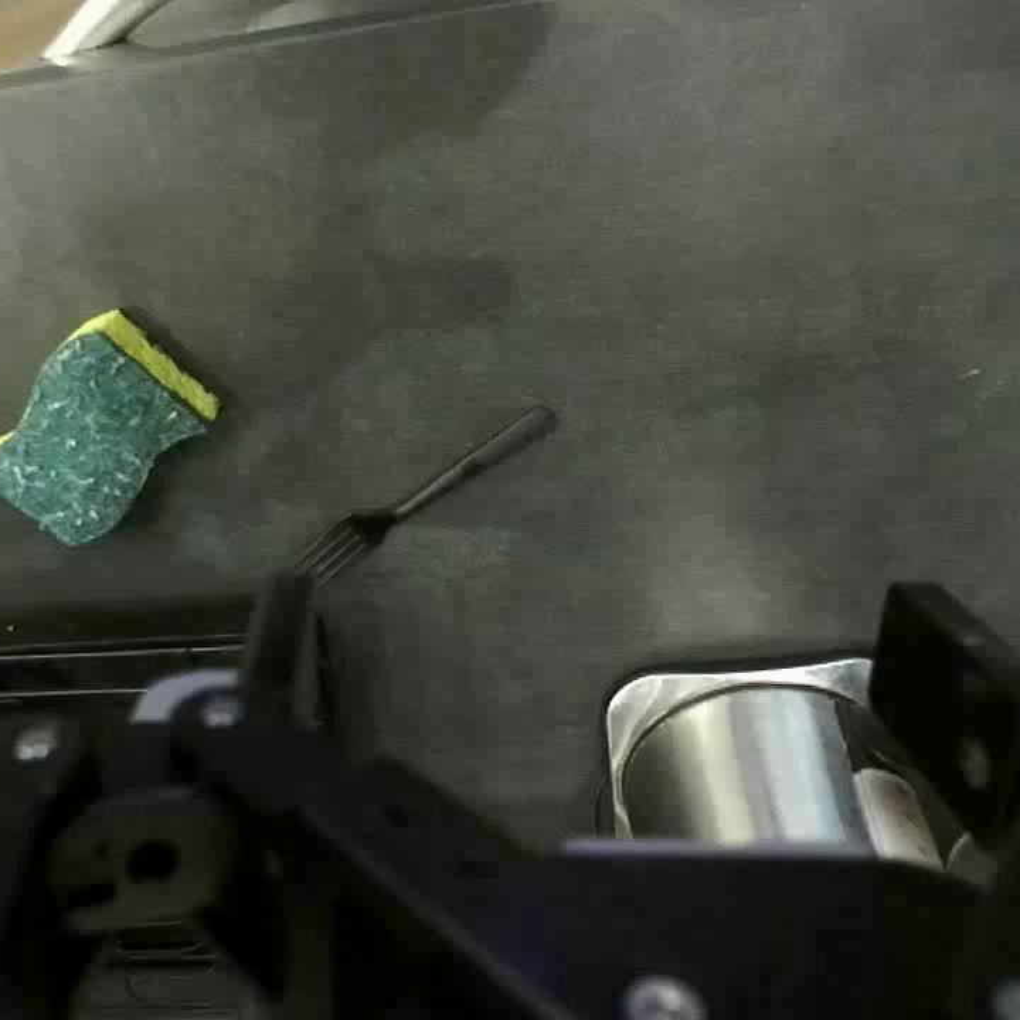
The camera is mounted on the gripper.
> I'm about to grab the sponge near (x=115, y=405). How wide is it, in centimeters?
6.8 centimeters
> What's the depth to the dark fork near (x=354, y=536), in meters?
0.547 meters
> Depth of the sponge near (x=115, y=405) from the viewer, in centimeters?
49.1 centimeters
